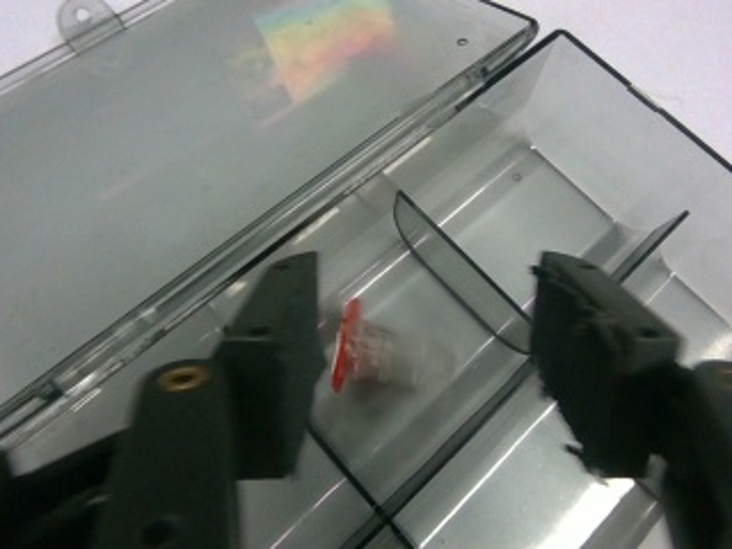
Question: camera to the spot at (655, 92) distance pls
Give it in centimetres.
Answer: Looks like 18.5 cm.

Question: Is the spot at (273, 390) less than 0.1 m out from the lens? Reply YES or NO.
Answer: YES.

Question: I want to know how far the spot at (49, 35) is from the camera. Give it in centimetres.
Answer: Approximately 18.3 cm.

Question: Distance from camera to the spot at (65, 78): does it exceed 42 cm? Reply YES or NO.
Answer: NO.

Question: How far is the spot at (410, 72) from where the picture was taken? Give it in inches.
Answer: Close to 7.2 in.

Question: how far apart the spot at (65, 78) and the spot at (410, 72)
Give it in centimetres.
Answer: approx 12.3 cm

